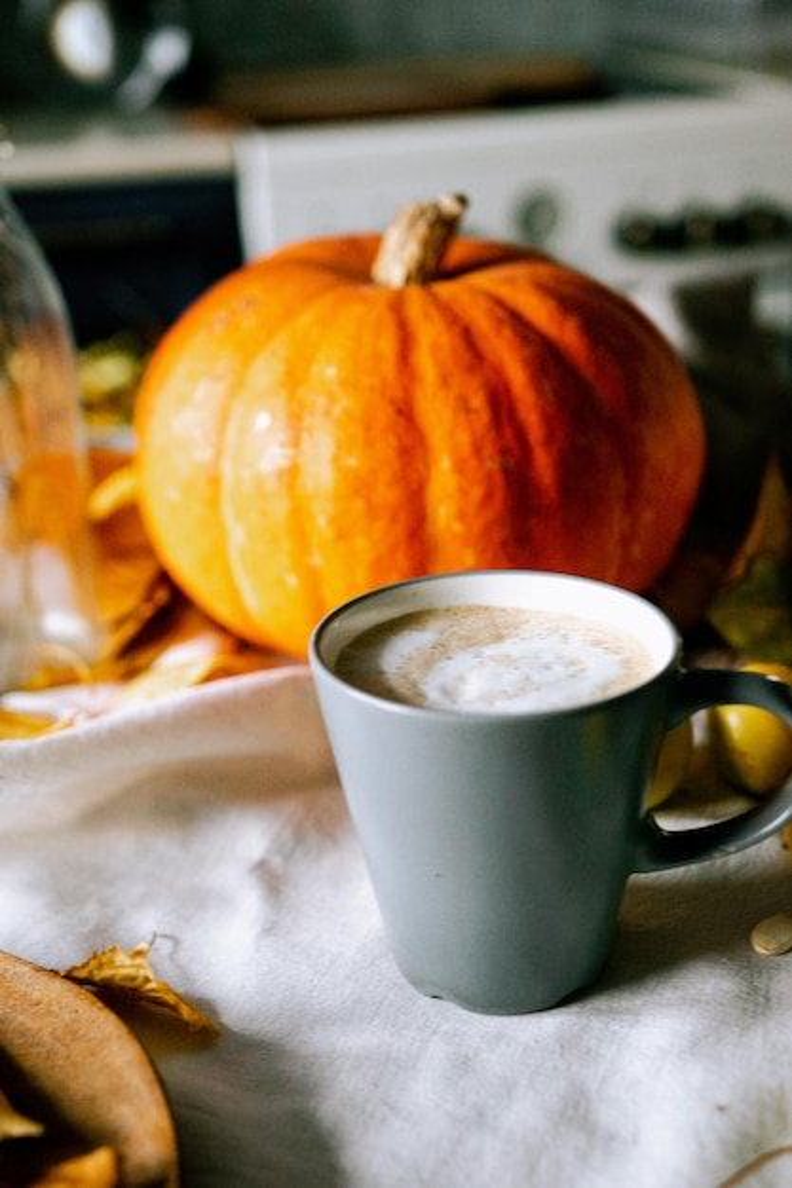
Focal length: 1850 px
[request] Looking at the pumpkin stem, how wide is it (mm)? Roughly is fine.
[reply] about 22 mm
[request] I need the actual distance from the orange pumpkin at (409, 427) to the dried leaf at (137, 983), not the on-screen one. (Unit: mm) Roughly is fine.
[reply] about 207 mm
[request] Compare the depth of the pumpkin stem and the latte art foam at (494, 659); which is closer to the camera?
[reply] the latte art foam
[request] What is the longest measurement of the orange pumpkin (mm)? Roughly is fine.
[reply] about 184 mm
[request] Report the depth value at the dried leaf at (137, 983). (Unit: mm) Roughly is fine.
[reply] about 477 mm
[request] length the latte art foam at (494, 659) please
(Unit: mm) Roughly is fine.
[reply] about 82 mm
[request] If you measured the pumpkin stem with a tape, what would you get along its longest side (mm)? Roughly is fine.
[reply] about 40 mm
